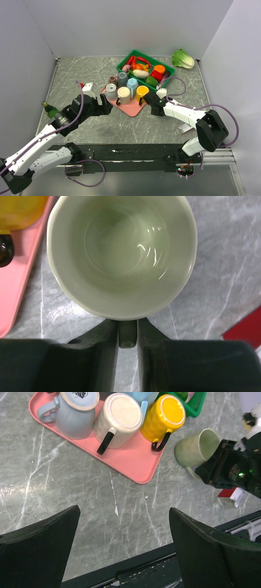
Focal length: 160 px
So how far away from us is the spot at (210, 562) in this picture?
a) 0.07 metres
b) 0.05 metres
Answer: a)
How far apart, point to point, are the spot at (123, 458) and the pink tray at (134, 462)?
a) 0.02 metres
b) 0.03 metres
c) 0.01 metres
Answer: b)
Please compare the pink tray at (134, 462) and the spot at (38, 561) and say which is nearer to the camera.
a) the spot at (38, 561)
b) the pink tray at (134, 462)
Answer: a)
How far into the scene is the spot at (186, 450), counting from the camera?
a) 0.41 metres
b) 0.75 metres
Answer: a)
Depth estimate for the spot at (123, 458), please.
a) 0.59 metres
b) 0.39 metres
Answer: b)
